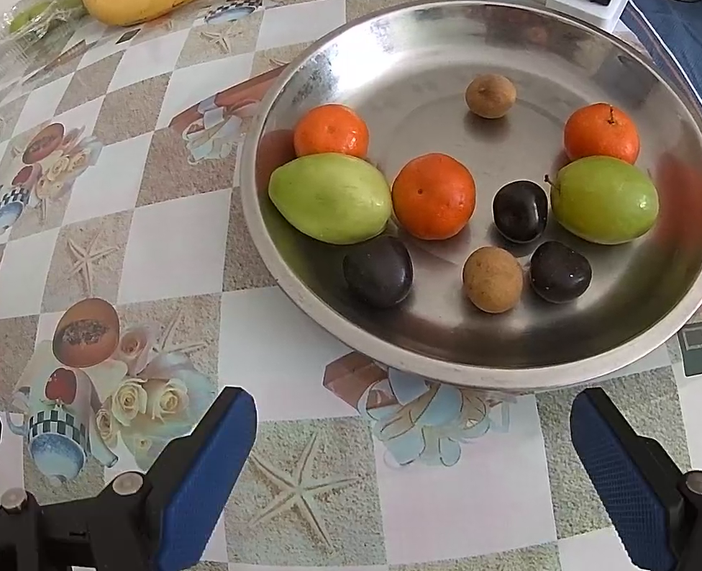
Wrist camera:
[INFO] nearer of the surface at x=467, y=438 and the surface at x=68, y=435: The surface at x=467, y=438.
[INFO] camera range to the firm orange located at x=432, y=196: 173 millimetres.
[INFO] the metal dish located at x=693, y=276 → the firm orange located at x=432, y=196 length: 114 millimetres.
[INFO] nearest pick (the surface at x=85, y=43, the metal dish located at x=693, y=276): The metal dish located at x=693, y=276.
